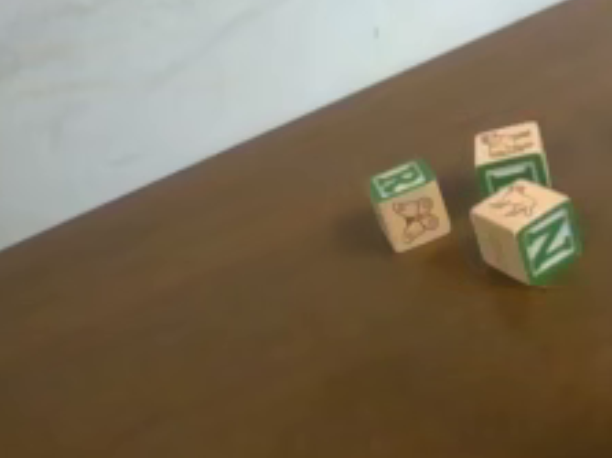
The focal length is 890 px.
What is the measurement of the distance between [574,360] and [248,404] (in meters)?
0.136

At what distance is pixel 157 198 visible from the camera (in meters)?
0.604

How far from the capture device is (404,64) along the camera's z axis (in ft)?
2.076

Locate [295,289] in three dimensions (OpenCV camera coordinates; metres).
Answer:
(-0.007, 0.031, 0.456)

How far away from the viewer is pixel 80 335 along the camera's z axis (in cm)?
48.9

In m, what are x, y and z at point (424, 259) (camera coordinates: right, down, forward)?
(0.055, 0.015, 0.439)

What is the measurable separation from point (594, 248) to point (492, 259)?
0.043 m

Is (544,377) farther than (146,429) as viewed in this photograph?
No

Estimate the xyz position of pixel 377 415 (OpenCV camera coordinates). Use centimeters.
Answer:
(2.7, 7.5, 36.0)

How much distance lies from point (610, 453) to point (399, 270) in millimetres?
152

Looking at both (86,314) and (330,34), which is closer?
(86,314)

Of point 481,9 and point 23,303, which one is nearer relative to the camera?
point 23,303

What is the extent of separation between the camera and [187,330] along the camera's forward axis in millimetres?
458

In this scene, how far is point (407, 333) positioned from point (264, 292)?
0.093 meters

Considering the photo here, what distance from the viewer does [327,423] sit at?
365mm

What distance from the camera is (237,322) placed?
1.469 ft

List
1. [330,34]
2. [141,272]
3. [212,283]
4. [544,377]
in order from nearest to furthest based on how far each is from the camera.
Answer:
[544,377] < [212,283] < [141,272] < [330,34]

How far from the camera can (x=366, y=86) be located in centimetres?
63.3

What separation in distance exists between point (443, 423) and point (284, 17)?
339 mm

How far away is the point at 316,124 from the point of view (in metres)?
0.611

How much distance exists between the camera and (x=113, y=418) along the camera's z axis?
0.416 metres

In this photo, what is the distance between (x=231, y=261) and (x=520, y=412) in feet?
0.681

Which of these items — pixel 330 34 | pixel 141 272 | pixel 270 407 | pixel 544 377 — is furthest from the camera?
pixel 330 34
